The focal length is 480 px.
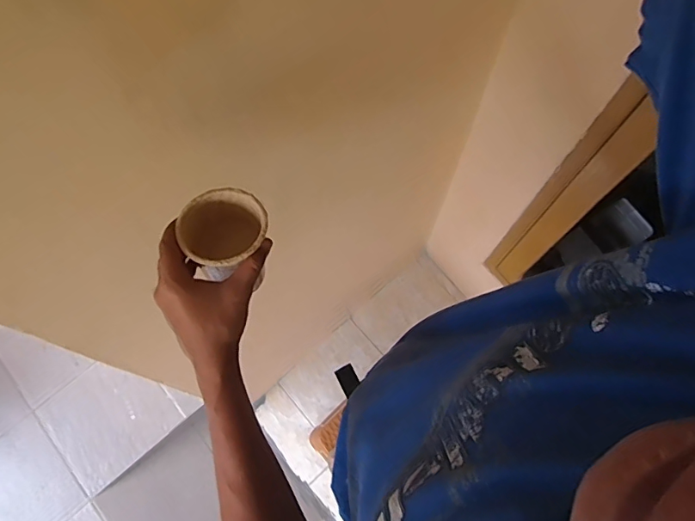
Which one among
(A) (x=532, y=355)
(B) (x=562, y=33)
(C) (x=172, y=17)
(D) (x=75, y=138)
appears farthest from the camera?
(B) (x=562, y=33)

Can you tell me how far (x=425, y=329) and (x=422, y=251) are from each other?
1598 millimetres

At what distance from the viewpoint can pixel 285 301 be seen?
6.623ft

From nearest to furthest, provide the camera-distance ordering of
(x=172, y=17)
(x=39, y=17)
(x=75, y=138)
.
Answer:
(x=39, y=17), (x=172, y=17), (x=75, y=138)

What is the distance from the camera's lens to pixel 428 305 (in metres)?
2.10

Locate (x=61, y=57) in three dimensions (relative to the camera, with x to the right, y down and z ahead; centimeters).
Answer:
(-25.8, -18.4, 43.5)

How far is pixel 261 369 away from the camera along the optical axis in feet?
6.35

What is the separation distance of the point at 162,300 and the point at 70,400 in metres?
1.66

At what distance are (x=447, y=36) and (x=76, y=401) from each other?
1.78 meters

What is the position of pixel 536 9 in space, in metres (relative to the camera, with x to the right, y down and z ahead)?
(0.441, -0.588, 1.126)

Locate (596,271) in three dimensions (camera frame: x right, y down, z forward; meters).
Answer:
(0.154, 0.007, 0.297)

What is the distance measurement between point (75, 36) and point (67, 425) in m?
1.76

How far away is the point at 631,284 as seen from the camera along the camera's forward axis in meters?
0.28

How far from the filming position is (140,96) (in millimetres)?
521

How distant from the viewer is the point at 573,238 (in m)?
2.07

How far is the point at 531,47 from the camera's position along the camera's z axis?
4.039 ft

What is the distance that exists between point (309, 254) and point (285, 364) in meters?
0.47

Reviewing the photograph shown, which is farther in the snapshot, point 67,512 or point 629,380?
point 67,512

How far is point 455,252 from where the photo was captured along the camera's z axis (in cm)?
198.0

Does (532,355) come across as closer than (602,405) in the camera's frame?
No

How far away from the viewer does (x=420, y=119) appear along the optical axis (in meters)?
1.63

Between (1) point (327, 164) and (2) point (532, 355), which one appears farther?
(1) point (327, 164)

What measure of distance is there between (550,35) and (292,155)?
0.98 meters
